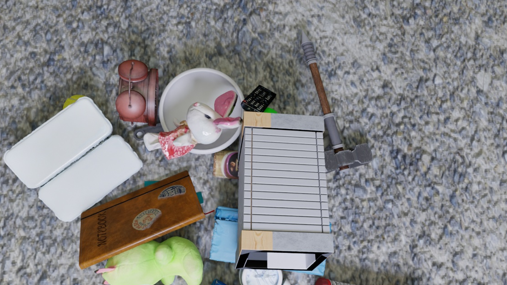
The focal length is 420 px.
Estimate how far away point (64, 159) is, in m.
0.82
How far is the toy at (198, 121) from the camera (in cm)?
78.5
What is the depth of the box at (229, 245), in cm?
84.1
